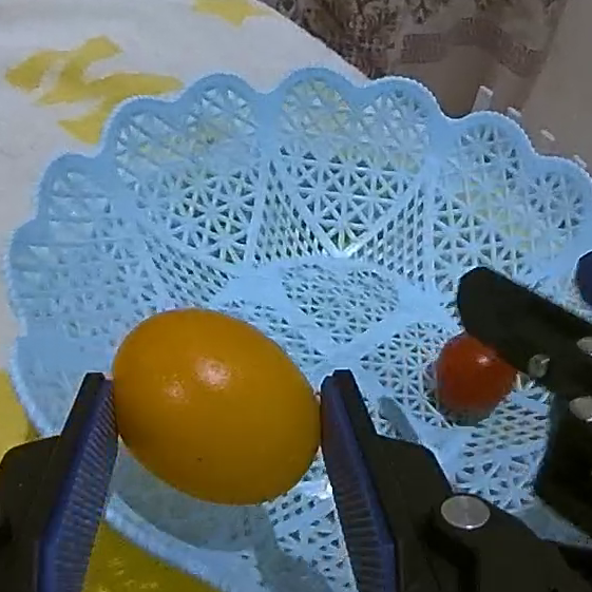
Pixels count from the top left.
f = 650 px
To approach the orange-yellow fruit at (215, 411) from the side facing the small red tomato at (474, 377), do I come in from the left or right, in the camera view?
right
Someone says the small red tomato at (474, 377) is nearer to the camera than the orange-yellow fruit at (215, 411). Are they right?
no
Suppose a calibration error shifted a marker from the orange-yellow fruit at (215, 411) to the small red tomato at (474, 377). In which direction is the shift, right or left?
right
